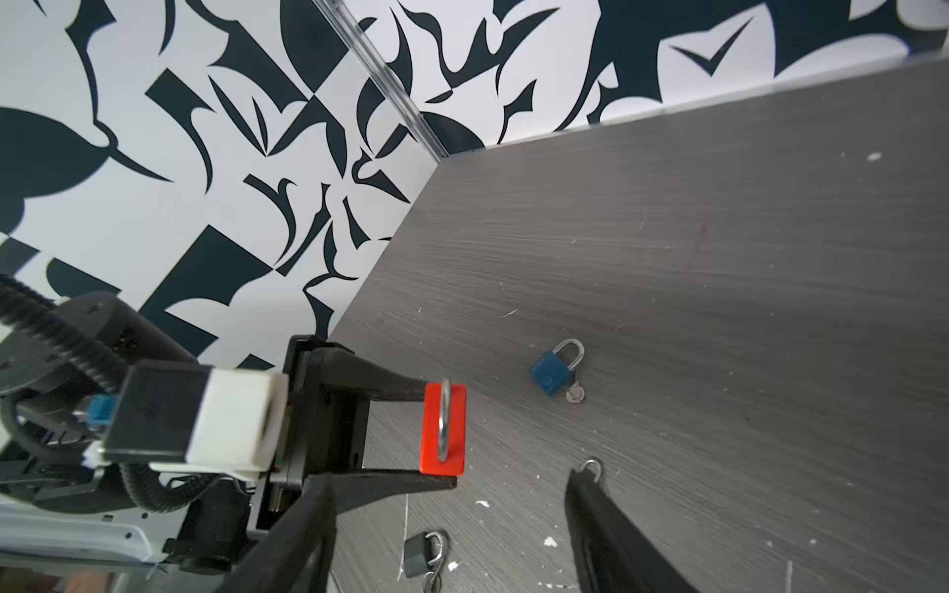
For the blue padlock at pixel (x=551, y=372) to come in line with the fixed gripper, does it have to move right?
A) No
B) Yes

A)

In this wrist-camera image, is the red padlock at pixel (x=443, y=436) closer to the camera than the dark grey padlock at pixel (x=418, y=555) or farther from it?
A) farther
B) closer

B)

On screen, is the red padlock at pixel (x=443, y=436) positioned down or up compared with the dark grey padlock at pixel (x=418, y=555)?
A) up
B) down

A)

Would you say the claw sits to the left of the dark grey padlock at pixel (x=418, y=555)?
A) No
B) Yes

A)

